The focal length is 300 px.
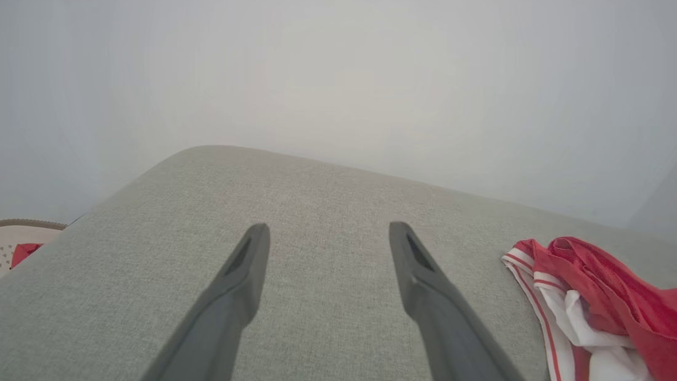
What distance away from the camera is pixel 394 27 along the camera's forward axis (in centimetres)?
54.2

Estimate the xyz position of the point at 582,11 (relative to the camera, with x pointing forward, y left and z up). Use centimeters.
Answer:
(50.4, -42.4, 31.1)

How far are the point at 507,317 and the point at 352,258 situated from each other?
5.47 inches

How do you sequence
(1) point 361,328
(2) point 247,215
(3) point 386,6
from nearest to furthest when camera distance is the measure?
1. (1) point 361,328
2. (2) point 247,215
3. (3) point 386,6

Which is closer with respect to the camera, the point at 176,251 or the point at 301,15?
the point at 176,251

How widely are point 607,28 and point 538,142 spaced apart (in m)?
0.229

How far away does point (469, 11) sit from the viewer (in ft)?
1.699

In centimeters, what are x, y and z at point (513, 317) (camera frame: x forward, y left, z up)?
(25.7, -14.6, -10.7)

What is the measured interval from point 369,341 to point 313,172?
24.8 centimetres

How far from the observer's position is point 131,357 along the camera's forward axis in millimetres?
196

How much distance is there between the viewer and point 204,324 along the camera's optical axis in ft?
0.217

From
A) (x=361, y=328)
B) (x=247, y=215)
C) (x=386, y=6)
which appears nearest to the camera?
(x=361, y=328)

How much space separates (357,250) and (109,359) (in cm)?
20.6

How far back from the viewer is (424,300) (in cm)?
7.7

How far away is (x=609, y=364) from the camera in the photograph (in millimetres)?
228

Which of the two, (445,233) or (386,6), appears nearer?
(445,233)

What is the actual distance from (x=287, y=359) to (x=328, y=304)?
0.171 feet

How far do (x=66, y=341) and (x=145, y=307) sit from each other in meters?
0.050

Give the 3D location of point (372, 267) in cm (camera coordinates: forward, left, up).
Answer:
(28.1, -3.1, -7.1)

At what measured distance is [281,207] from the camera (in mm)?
344

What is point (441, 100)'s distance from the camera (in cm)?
60.4

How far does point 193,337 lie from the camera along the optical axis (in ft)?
0.206

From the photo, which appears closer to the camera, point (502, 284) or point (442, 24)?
point (502, 284)
